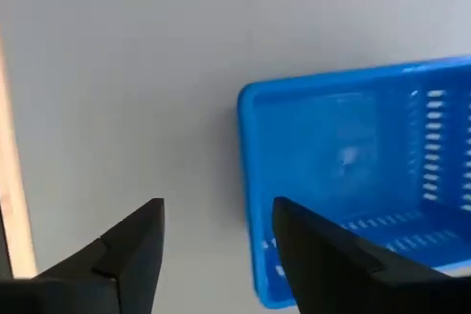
can u tell if the top blue basket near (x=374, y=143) is left or right of gripper right
How far is the top blue basket from where the picture was taken? approximately 21.0 centimetres
